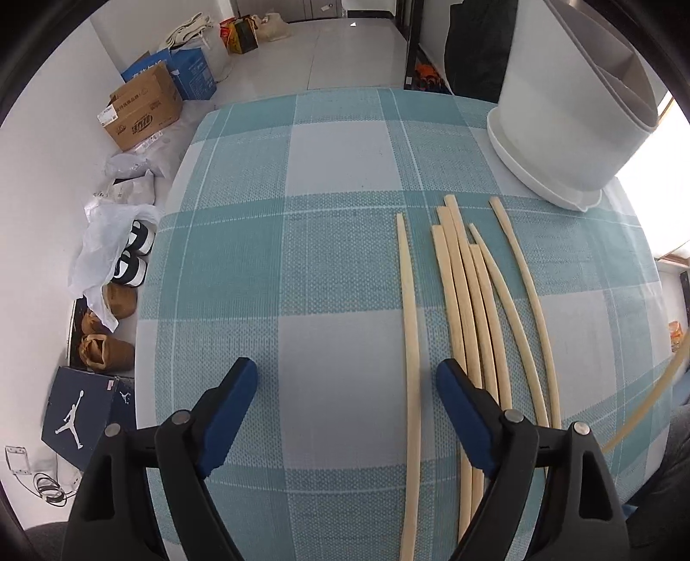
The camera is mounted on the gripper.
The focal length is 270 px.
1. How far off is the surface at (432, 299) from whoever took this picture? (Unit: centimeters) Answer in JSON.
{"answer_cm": 12.5}
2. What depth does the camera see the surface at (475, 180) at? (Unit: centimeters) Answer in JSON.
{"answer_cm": 14.8}
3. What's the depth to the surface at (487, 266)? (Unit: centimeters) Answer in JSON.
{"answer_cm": 12.7}
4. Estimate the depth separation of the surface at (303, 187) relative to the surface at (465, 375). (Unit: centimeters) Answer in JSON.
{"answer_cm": 5.4}
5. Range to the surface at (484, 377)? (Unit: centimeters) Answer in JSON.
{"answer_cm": 11.0}
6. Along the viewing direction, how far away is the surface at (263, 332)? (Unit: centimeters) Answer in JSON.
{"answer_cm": 12.2}
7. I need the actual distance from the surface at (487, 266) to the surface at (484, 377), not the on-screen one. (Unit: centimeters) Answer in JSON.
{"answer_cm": 5.9}
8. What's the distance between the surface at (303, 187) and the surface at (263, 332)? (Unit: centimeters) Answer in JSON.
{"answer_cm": 8.7}
